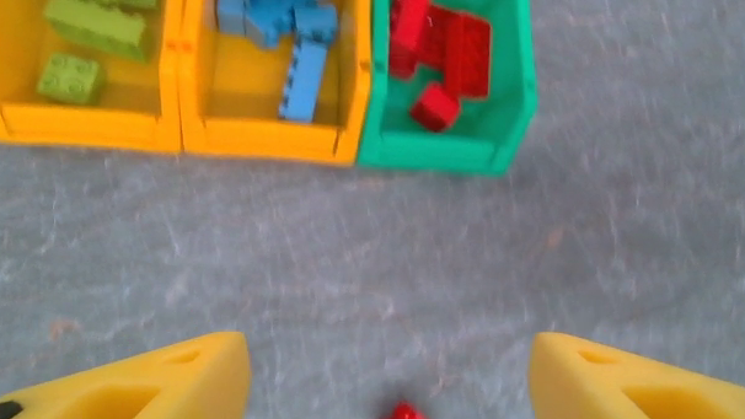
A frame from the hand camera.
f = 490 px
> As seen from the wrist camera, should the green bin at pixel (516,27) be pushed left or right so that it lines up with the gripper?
left
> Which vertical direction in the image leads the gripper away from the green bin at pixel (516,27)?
down
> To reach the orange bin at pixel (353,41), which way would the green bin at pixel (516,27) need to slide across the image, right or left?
left
